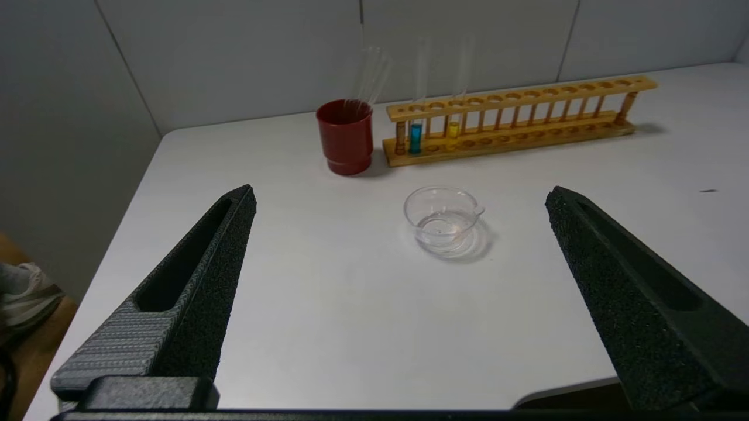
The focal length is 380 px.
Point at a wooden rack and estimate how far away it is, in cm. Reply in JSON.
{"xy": [545, 130], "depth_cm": 58.6}
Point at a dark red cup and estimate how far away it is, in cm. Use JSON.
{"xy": [344, 135], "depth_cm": 51.2}
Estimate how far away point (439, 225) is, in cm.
47.0
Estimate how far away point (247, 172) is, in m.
0.58
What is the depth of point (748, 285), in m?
0.38
